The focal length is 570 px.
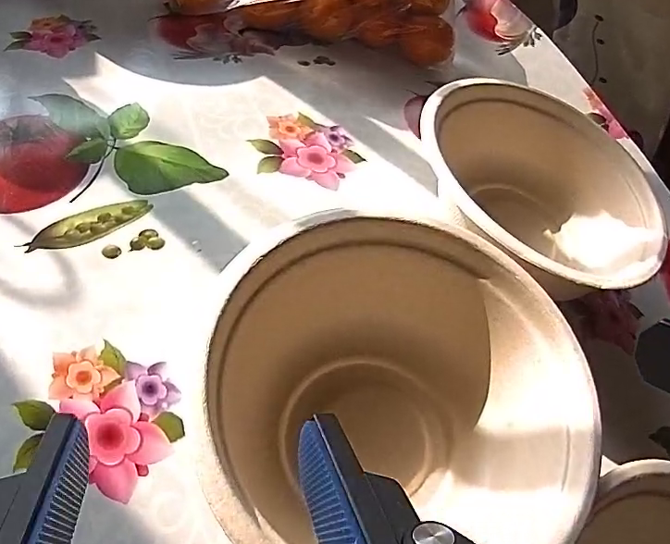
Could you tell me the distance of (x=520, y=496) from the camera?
0.556ft

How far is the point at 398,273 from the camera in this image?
0.198 metres

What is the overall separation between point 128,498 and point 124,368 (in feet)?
0.155

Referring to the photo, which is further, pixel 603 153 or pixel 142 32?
pixel 142 32

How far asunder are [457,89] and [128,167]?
0.163 meters

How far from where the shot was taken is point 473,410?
204mm

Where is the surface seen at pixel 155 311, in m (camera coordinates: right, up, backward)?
(-0.067, -0.015, -0.204)

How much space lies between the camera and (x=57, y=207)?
0.221 m

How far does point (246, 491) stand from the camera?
13.5 cm

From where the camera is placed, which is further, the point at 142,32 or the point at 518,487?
the point at 142,32

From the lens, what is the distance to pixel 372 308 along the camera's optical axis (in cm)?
20.1

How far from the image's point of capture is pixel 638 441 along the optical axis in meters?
0.233

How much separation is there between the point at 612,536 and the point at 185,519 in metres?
0.152

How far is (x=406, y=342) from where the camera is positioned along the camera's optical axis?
0.209 metres

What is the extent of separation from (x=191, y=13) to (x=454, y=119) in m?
0.188

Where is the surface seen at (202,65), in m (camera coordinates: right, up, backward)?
(-0.073, 0.122, -0.311)

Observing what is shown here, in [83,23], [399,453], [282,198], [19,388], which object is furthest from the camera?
[83,23]

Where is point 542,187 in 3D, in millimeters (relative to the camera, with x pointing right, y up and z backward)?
(117, 46, -298)

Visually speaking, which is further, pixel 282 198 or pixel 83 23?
pixel 83 23

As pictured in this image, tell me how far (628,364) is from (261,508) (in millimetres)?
207

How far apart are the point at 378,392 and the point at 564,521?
8.4cm

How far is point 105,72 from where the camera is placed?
28.6cm

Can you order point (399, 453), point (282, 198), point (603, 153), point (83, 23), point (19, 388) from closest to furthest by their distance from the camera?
point (19, 388), point (399, 453), point (282, 198), point (603, 153), point (83, 23)
